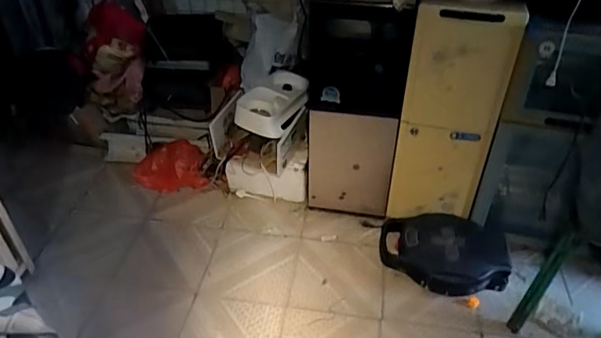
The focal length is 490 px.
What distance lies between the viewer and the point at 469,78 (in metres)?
1.30

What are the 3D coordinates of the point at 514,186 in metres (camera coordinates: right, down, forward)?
(0.706, 0.057, 1.623)

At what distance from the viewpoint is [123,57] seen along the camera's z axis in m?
1.67

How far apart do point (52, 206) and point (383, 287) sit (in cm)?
118.1

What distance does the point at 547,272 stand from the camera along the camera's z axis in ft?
4.23

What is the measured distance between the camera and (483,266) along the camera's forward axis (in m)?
1.43

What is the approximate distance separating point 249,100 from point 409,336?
860mm

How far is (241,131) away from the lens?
158.3 cm

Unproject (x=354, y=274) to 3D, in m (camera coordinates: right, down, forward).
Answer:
(0.172, 0.336, 1.558)

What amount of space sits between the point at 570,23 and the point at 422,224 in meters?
0.72

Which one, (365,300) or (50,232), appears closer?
(365,300)

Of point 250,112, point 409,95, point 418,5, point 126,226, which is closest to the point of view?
point 418,5

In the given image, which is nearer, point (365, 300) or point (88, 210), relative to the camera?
point (365, 300)

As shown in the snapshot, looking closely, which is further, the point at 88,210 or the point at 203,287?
the point at 88,210

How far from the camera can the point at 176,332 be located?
142.7 cm

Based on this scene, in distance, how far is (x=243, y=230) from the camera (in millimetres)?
1675

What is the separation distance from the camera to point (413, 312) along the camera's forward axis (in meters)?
1.46

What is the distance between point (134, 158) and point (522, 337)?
1445mm

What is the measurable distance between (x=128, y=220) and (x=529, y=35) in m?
1.37

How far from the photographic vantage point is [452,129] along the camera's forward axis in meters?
1.42

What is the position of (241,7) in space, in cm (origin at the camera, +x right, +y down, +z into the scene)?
(-19.8, -53.8, 163.4)

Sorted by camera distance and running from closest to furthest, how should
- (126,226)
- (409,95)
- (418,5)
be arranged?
(418,5) → (409,95) → (126,226)

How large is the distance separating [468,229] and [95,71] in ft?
4.56
